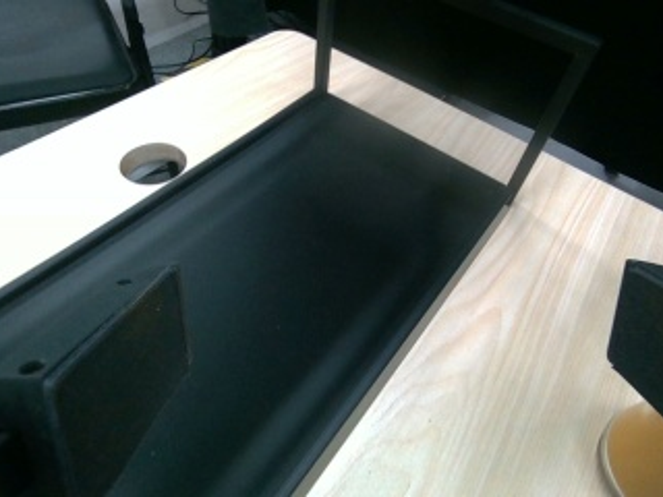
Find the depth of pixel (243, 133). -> Approximately 37.3cm.
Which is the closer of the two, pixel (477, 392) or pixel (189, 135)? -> Closer: pixel (477, 392)
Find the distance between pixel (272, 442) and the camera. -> Approximately 22.8cm.
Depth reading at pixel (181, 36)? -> 147.1cm, roughly.
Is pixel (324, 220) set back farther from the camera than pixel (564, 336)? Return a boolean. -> true
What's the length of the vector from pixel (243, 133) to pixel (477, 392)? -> That's roughly 26.5cm.
